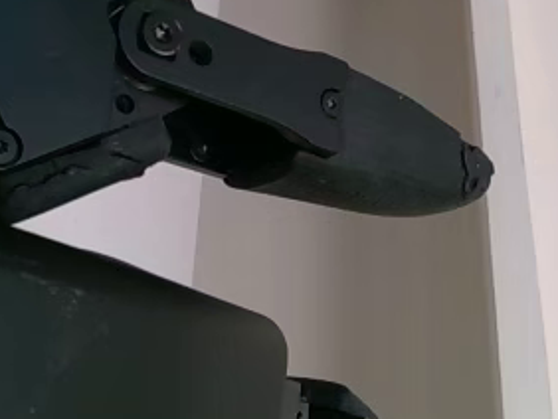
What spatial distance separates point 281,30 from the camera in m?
0.839

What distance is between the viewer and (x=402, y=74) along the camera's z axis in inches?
32.56

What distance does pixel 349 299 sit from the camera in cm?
74.9

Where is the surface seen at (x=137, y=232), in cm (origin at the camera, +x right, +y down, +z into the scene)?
(-10.8, 1.7, 59.1)

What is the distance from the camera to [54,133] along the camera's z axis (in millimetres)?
82

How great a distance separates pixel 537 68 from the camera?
85.2 centimetres

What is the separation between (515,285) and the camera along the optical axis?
67.2 cm

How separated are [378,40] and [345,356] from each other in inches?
13.23

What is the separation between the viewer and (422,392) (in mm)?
722

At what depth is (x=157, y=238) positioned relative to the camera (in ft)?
2.104

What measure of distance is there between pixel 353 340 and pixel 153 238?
0.223 m

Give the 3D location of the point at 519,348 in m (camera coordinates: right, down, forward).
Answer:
(0.192, 0.110, 0.655)

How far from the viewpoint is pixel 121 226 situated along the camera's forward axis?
1.845 ft

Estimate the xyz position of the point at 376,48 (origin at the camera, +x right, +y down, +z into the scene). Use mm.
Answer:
(104, -174, 835)
